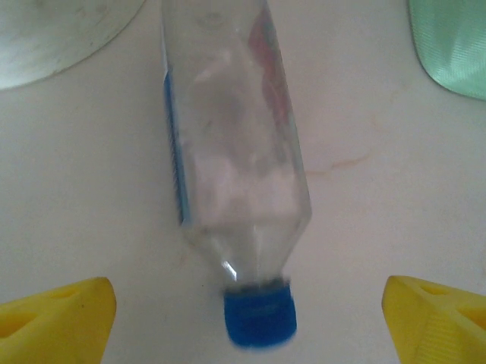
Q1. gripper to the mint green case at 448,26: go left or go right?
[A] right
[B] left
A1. A

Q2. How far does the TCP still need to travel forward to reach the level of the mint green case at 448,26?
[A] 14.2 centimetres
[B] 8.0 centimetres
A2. A

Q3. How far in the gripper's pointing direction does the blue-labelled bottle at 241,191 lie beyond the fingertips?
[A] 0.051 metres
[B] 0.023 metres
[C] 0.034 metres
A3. C

